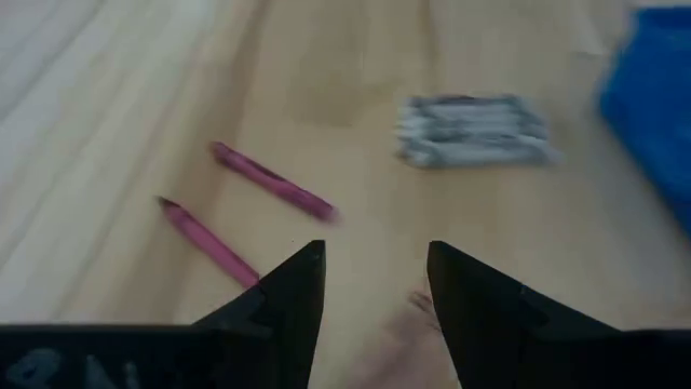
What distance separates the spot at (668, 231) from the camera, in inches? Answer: approx. 7.4in
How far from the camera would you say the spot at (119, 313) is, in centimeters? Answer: approx. 15.4cm
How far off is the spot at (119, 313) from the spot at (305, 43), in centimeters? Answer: approx. 20.5cm
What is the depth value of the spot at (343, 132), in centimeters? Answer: approx. 21.2cm
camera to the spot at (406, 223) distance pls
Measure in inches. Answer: approx. 7.2in
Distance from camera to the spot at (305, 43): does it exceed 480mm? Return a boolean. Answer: false
